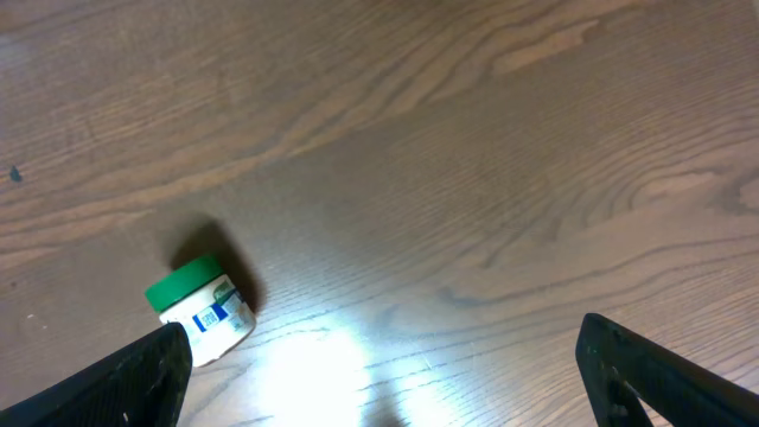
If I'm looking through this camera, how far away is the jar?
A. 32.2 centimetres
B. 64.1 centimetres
A.
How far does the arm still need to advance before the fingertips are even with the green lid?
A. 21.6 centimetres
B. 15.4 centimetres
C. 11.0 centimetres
A.
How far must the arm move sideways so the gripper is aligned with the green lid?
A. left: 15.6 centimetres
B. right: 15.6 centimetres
A.
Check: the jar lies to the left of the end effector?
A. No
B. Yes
B.
